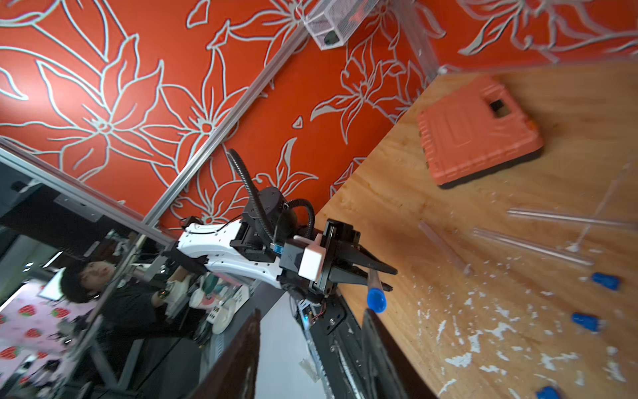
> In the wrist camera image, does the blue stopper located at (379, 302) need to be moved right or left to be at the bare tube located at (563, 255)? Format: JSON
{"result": "right"}
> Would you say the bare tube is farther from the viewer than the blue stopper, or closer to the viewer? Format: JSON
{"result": "farther"}
